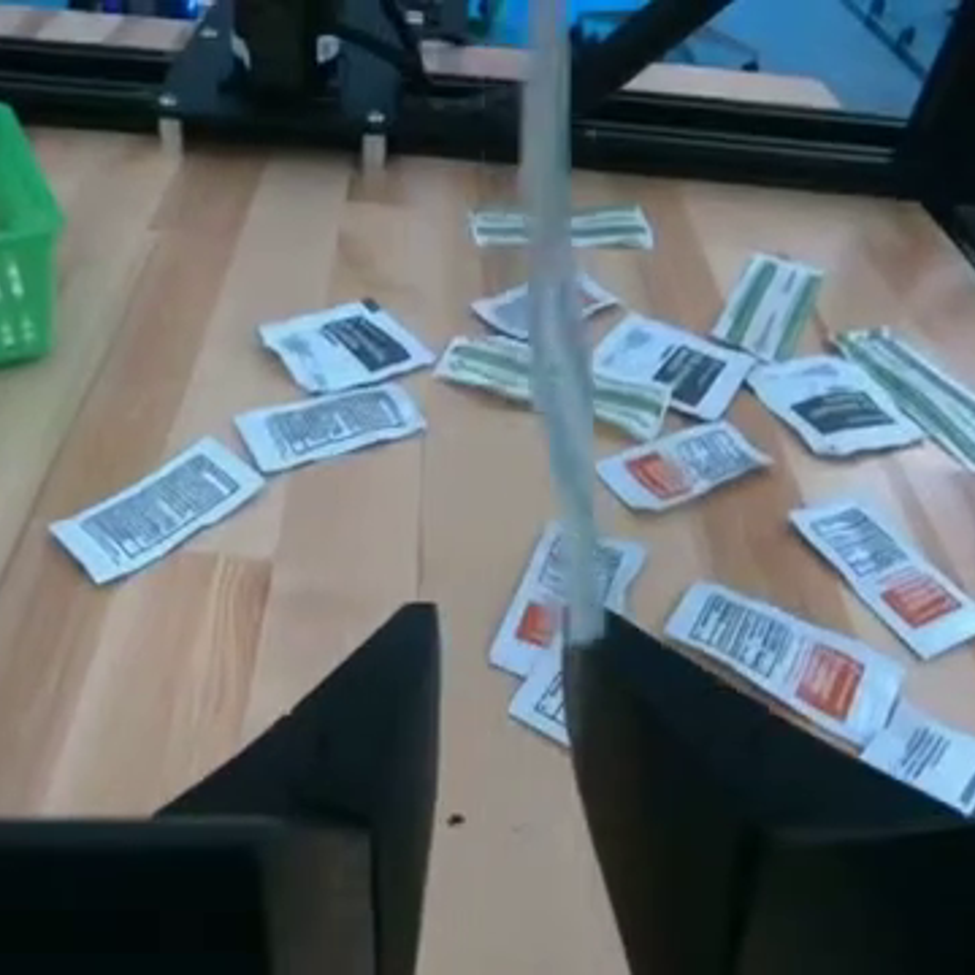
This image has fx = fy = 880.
The strip at <911, 594> is how far from the camera? Tell me briefly.
Around 10.9 inches.
Quick question, how long is the strip at <911, 594>? Tell me briefly.
Probably 2.4 inches.
